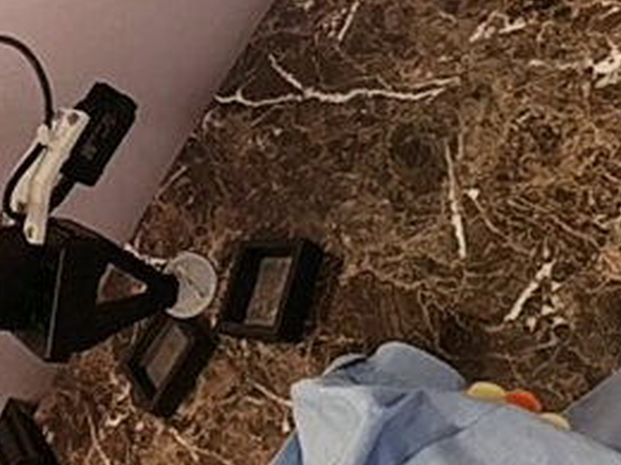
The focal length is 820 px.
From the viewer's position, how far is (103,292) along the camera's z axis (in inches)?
18.43

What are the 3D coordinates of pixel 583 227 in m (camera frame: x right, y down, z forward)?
(0.145, -0.002, 0.419)

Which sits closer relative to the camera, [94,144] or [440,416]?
[440,416]

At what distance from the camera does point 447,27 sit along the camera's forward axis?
56.8 cm

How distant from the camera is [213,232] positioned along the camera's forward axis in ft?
2.17

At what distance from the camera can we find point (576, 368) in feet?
1.28

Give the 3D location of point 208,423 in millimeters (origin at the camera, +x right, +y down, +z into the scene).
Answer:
(-74, 134, 569)

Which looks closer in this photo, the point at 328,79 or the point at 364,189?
the point at 364,189

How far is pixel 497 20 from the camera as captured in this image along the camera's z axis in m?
0.53

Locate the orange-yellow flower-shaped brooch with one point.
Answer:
[514,399]

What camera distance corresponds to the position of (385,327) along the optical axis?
49.0cm

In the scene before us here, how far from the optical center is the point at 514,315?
0.43 m

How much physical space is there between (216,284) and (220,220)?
0.06 meters

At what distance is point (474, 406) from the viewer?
29.5cm

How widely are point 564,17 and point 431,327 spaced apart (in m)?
0.21

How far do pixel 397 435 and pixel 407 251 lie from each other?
0.738 feet

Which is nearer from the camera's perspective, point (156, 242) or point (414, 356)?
point (414, 356)
